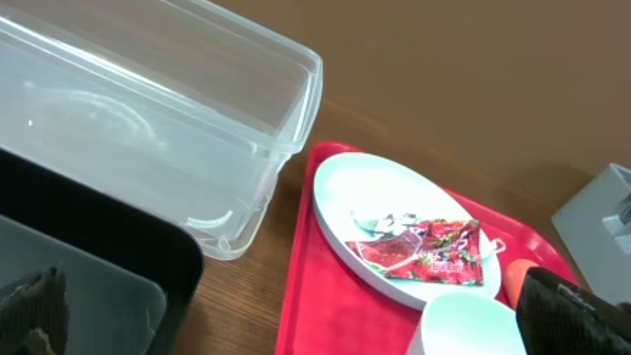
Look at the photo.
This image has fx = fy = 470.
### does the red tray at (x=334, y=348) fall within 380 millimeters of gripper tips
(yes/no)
yes

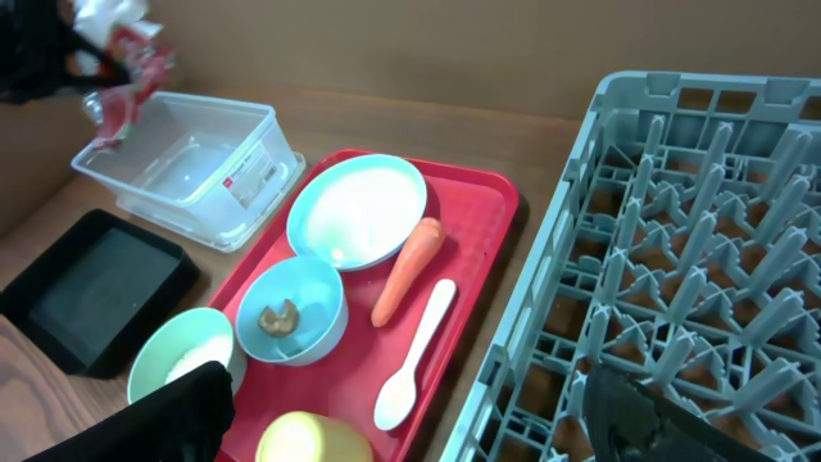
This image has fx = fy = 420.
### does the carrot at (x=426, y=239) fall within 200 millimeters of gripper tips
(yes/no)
no

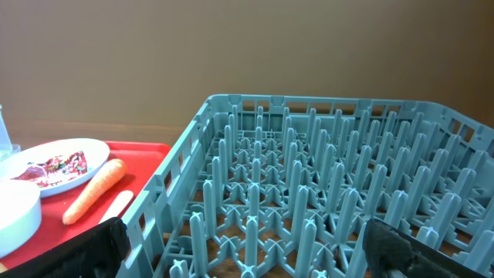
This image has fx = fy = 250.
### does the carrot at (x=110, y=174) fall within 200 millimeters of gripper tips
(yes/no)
no

